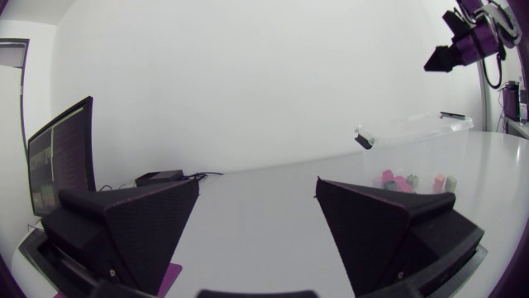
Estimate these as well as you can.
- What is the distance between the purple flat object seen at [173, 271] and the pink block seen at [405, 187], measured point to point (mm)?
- 478 mm
